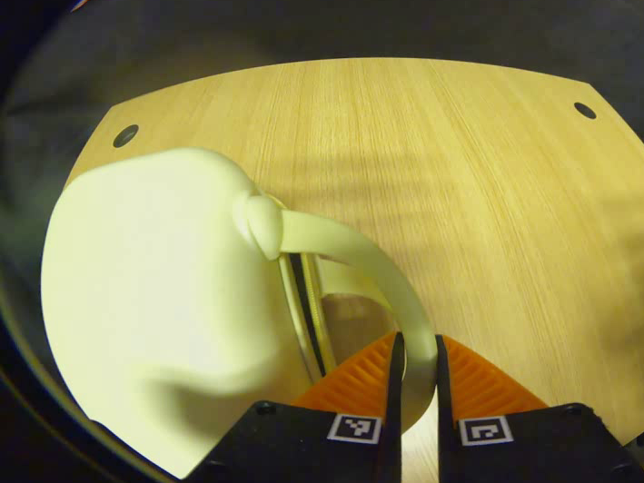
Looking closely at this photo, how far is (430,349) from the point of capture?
0.111 m

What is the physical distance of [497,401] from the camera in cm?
6.8

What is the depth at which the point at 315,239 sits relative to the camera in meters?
0.131

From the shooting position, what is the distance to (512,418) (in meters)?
0.053

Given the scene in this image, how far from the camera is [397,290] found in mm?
122
